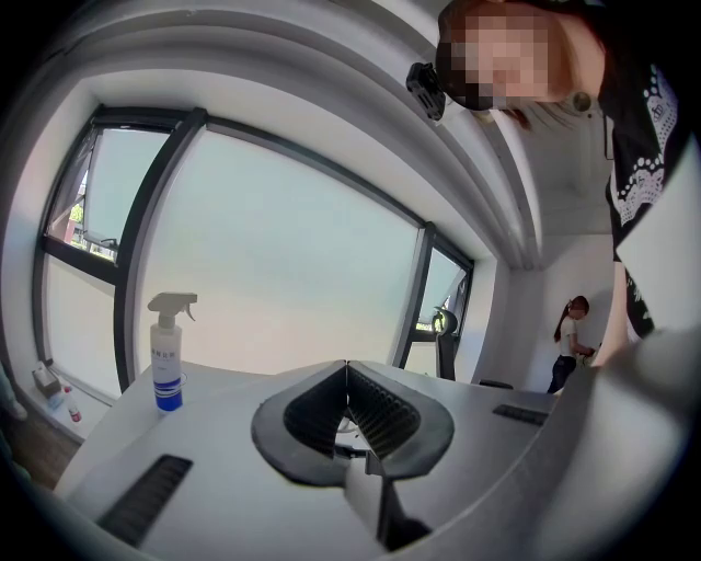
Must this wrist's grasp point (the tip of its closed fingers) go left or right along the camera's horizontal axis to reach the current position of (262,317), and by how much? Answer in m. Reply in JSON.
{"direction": "left", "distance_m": 0.433}

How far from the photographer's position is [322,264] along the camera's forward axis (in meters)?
0.877

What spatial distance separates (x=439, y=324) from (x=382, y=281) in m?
0.445

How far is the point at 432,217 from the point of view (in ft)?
3.471

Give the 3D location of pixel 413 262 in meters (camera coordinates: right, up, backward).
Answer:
(0.484, 0.132, -1.194)

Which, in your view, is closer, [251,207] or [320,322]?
[251,207]

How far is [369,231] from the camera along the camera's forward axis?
1.005 meters

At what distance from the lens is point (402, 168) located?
0.704 m

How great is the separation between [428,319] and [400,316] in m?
0.515

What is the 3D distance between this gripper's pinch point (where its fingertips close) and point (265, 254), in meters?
0.768

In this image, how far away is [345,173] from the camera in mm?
822

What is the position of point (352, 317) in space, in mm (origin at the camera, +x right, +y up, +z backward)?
(18, -227, -987)

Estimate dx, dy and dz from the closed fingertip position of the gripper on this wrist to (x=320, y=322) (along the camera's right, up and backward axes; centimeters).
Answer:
(-16.8, -18.4, -78.1)

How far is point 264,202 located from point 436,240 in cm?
122.3

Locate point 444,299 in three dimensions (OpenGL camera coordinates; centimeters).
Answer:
(99.3, -20.8, -158.5)

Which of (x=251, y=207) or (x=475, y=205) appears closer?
(x=251, y=207)

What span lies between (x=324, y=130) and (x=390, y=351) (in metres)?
1.386

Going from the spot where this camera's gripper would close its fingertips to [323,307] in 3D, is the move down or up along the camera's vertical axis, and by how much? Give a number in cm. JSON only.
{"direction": "down", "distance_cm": 9.9}

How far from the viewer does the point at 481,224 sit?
1105 mm

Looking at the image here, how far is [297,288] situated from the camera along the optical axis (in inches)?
32.35

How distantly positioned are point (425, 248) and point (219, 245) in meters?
1.263

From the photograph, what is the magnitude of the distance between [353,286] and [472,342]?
1393 mm

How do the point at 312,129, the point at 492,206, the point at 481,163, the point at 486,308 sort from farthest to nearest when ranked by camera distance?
the point at 486,308
the point at 492,206
the point at 481,163
the point at 312,129

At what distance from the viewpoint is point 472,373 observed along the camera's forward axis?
4.174 ft

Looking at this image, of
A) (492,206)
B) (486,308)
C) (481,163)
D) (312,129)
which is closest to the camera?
(312,129)

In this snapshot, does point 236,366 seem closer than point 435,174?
Yes

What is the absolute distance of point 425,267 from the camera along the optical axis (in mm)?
1143
